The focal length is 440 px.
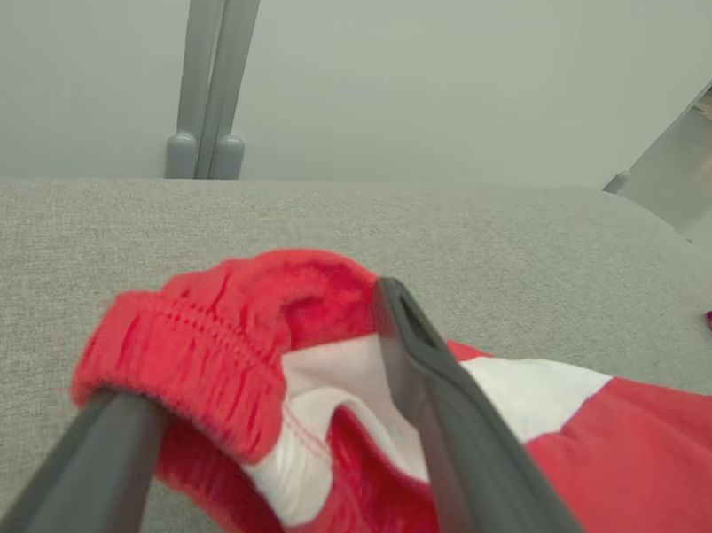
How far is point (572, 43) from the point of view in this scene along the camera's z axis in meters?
0.72

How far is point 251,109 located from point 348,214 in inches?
12.67

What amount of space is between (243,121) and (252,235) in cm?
36.4

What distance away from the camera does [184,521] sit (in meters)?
0.14

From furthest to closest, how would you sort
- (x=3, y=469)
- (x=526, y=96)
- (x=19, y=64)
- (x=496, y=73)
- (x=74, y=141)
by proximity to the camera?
(x=526, y=96)
(x=496, y=73)
(x=74, y=141)
(x=19, y=64)
(x=3, y=469)

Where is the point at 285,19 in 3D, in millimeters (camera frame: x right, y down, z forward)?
(-82, -290, 496)

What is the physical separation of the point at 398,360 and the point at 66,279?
0.18 metres

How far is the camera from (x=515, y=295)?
321 millimetres

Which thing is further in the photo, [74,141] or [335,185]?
[74,141]

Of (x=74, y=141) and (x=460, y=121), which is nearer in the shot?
(x=74, y=141)

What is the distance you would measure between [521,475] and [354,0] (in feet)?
1.87

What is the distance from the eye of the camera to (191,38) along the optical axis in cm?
46.2

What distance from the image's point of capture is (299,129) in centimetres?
61.8

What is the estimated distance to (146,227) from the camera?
23.6cm

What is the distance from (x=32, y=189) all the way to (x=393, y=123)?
0.55 m

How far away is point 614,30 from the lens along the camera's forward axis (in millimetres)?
739

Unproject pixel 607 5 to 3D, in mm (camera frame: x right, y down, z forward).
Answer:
(368, -385, 693)

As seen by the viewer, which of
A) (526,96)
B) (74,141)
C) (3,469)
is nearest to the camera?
(3,469)

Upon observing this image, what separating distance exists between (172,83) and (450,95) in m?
0.42

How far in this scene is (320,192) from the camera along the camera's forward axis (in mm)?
339

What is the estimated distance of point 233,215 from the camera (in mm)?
275

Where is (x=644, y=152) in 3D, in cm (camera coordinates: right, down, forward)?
(62.6, -25.1, 105.7)

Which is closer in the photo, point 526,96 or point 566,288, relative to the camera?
point 566,288
